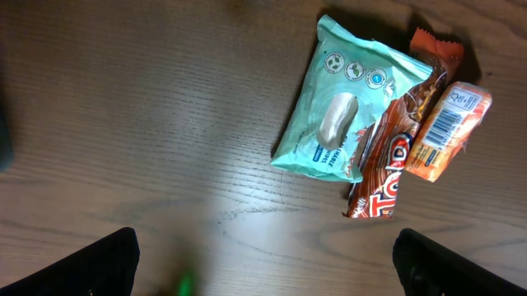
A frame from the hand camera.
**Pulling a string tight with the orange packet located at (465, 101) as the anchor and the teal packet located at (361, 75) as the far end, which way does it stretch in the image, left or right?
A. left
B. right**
A. left

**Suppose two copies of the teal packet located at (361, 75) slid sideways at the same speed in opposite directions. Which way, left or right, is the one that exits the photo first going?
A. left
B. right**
B. right

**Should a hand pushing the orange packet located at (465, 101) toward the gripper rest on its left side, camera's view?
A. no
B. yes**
A. no

